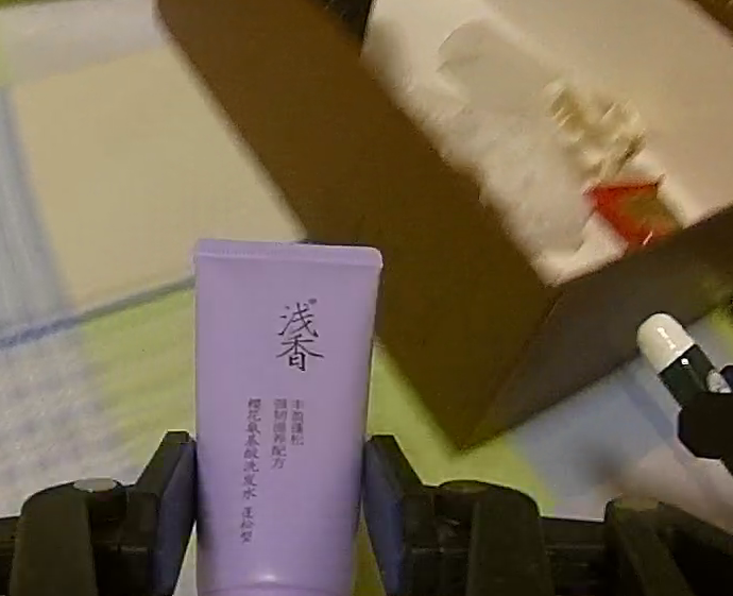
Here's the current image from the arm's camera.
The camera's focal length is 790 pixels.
(1) Tell me the distance from the viewpoint to the surface at (347,473).
A: 27.6 cm
B: 13.4 cm
Solution: B
(2) Tell me the distance from the viewpoint to the purple tube at (282,403).
A: 12.9 cm
B: 19.3 cm
Solution: A
(3) Tell me the distance from the viewpoint to the brown box at (407,180).
A: 8.9 cm
B: 13.1 cm
C: 19.3 cm
D: 28.4 cm
Solution: D
(4) Tell me the distance from the viewpoint to the surface at (481,474).
A: 111.3 cm
B: 207.4 cm
C: 32.0 cm
D: 59.7 cm
Solution: C
(5) Tell me the distance from the viewpoint to the surface at (235,569).
A: 25.6 cm
B: 13.2 cm
Solution: B
(6) Tell me the distance from the viewpoint to the surface at (279,512).
A: 6.5 cm
B: 13.1 cm
C: 26.6 cm
Solution: B
